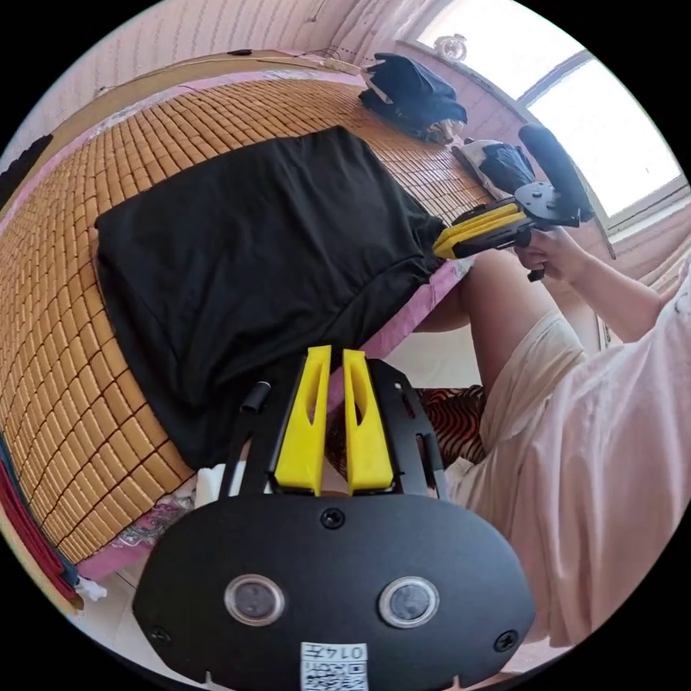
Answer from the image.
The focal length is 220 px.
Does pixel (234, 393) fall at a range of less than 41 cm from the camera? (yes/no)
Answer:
yes
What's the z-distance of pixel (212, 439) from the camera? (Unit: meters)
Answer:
0.171
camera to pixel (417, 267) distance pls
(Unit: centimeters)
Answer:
28.2
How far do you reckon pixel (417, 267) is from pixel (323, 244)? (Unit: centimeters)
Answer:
13.2
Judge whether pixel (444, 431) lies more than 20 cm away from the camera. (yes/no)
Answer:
yes
